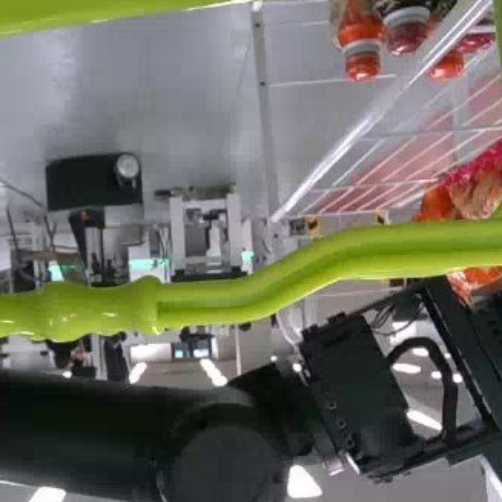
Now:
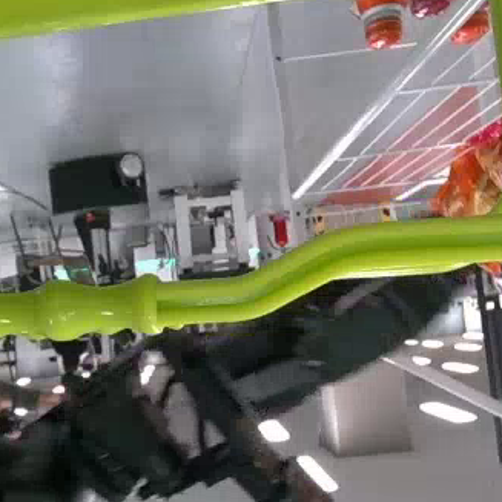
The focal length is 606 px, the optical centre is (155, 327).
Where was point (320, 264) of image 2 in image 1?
moved
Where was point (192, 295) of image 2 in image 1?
moved
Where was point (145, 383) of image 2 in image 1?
moved
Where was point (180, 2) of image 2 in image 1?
moved
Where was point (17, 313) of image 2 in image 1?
moved
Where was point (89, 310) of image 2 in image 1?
moved
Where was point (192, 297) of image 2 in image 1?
moved
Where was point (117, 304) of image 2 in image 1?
moved
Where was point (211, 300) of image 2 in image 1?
moved
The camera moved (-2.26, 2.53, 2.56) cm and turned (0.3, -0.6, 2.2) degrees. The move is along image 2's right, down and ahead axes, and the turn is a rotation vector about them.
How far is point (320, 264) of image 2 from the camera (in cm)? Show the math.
Match in image 1: it moved, so can't triangulate
Depth ≈ 15.2 cm
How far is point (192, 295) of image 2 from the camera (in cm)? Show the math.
Match in image 1: it moved, so can't triangulate
Depth ≈ 15.7 cm
